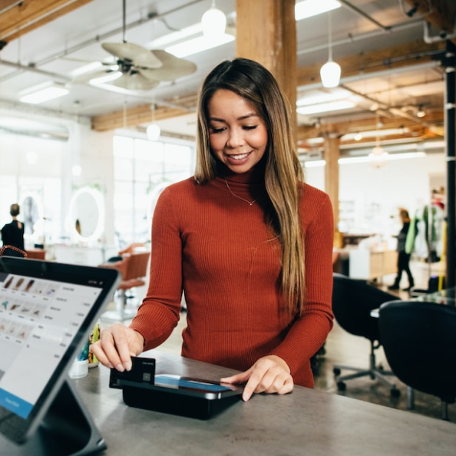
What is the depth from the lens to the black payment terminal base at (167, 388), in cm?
94.0
